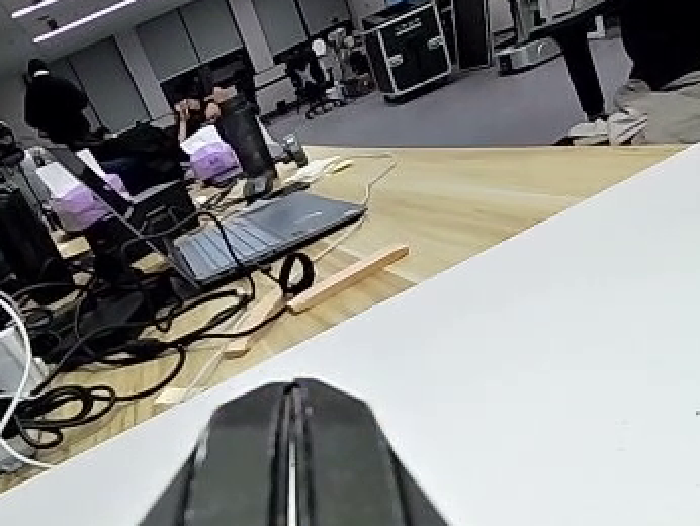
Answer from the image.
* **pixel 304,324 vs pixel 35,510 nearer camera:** pixel 35,510
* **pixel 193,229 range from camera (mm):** 1164
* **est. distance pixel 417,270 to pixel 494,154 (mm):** 328
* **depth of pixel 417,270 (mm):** 569
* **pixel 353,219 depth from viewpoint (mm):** 797
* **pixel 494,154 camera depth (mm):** 838
